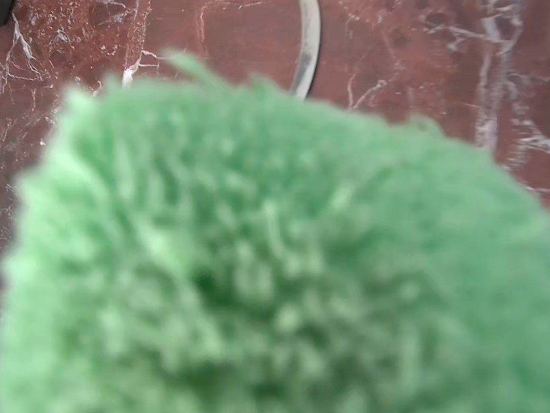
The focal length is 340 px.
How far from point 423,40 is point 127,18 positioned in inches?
10.01

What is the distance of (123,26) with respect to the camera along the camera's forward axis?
0.31 m

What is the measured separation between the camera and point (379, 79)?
0.846 ft

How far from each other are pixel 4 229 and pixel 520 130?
0.45 metres

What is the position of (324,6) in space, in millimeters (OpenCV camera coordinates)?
(38, -146, 268)

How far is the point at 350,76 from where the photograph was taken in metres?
0.26

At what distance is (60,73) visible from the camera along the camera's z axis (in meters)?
0.32

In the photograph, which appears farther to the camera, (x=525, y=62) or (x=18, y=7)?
(x=18, y=7)

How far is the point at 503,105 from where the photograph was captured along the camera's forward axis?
24.0cm

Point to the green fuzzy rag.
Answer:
(304, 292)

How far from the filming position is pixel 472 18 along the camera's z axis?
0.25 meters

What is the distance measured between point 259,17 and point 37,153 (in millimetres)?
245

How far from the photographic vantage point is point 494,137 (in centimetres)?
24.0

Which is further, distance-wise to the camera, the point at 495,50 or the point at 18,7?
the point at 18,7

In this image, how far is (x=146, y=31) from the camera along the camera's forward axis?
302mm

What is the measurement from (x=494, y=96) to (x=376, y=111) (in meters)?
0.08

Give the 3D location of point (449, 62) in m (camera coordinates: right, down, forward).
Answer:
(0.122, -0.095, 0.248)
